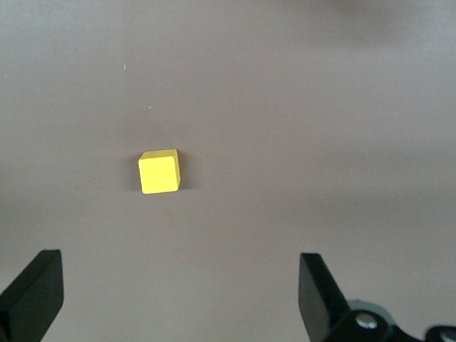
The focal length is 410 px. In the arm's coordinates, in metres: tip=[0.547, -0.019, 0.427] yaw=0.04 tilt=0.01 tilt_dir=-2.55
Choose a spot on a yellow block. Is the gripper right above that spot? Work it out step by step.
Yellow block: at (159, 166)
Spot straight below the gripper: (204, 121)
Offset right in the image ≈ -0.061 m
Offset up in the image ≈ -0.054 m
Image right, in the arm's axes = (cos(yaw), sin(yaw)) = (cos(0.04), sin(0.04)) = (0.999, 0.040)
Image up, in the arm's axes = (-sin(yaw), cos(yaw)) = (-0.040, 0.999)
Move = offset right × image right + offset up × image up = -0.061 × (0.999, 0.040) + (-0.054) × (-0.040, 0.999) = (-0.059, -0.056) m
New position = tip + move = (0.547, -0.019) + (-0.059, -0.056) = (0.488, -0.075) m
Length of the move = √((-0.059)² + (-0.056)²) = 0.081 m
Lined up (within 0.02 m)? 0.081 ≥ 0.02, so no
